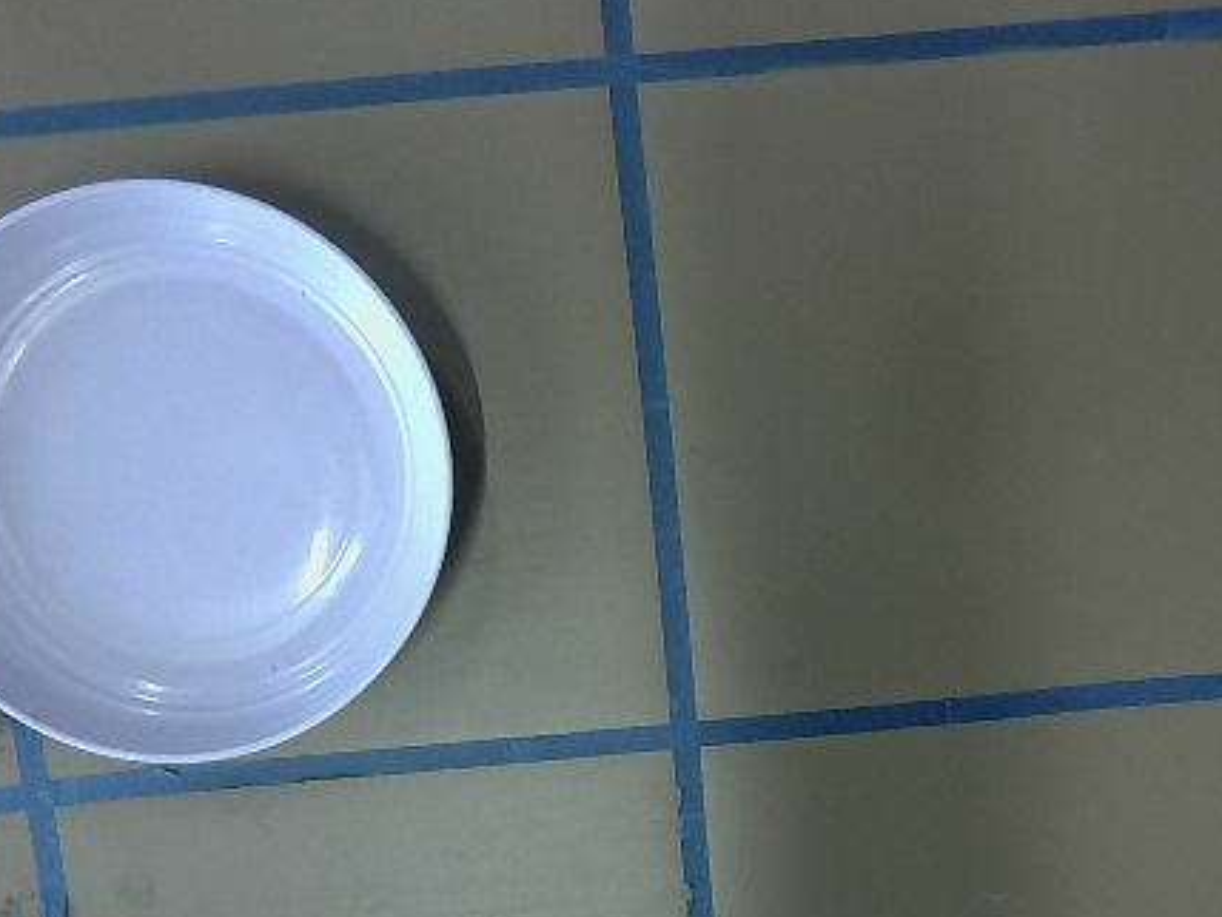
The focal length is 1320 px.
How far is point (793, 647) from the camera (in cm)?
48.9
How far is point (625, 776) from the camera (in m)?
0.493
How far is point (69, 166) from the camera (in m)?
0.463
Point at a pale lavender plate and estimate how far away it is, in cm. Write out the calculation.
Pixel: (158, 471)
Edges: (9, 718), (310, 227)
Size in pixels = √((310 - 9)² + (718 - 227)²) = 576 px
Actual size ≈ 20.2 cm
Distance = focal length × actual size / size in pixels = 1320 × 20.2 / 576 = 46.3 cm
